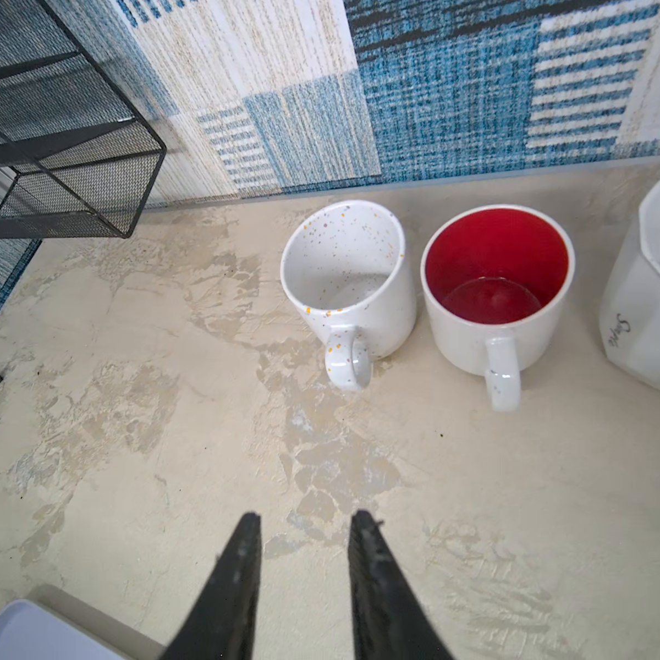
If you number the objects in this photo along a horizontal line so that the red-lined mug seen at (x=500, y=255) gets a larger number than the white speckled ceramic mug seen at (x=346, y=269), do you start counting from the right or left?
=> left
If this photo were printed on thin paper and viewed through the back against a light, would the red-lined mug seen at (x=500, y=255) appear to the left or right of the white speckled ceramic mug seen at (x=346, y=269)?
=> left
